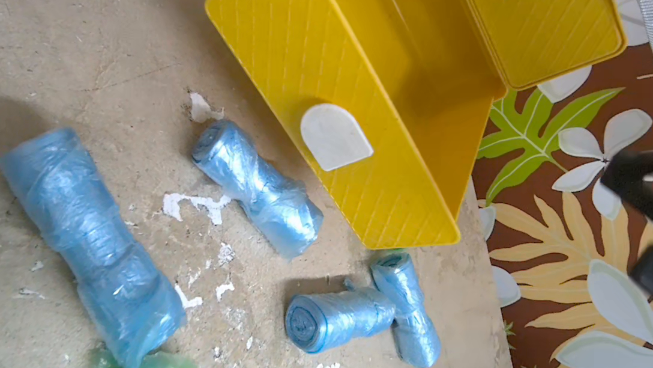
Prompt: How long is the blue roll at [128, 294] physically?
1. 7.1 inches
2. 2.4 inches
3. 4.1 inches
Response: 3.

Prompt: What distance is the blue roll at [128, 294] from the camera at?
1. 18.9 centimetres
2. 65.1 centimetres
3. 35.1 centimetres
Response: 1.

